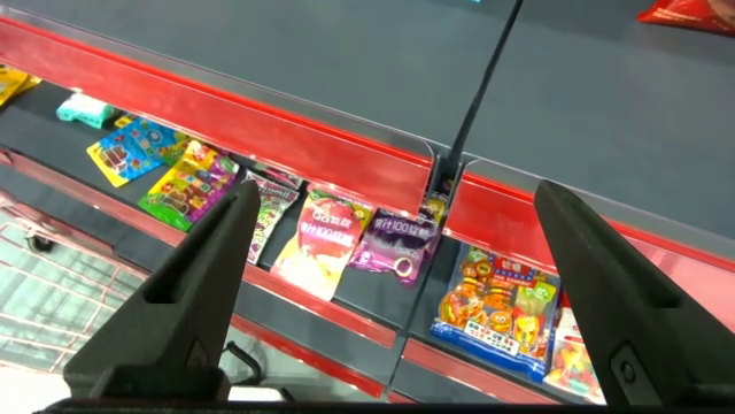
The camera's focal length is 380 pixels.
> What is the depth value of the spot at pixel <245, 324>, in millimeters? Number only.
912
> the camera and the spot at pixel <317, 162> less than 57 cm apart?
yes
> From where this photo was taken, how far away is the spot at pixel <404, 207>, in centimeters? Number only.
21.6
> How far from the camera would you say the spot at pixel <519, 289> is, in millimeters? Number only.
560
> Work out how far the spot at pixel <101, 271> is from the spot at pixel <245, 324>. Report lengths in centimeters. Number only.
59.1
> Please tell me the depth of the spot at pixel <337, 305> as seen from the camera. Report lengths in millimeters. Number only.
582
